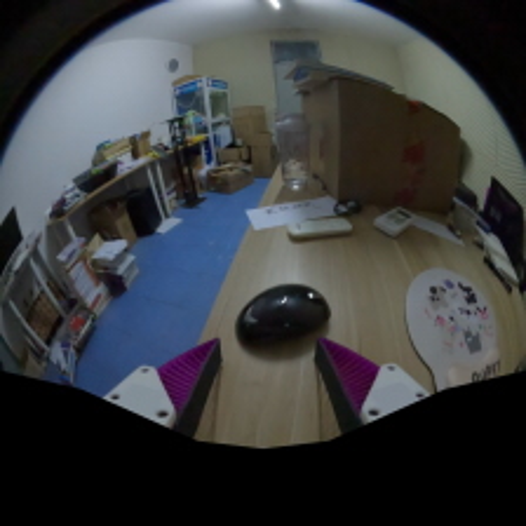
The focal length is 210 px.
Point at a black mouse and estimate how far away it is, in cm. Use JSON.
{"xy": [278, 313], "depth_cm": 20.2}
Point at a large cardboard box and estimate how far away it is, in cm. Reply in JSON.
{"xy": [369, 144], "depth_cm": 35.0}
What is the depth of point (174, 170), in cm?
251.7
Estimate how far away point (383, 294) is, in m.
0.240
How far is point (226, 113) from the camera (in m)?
2.905
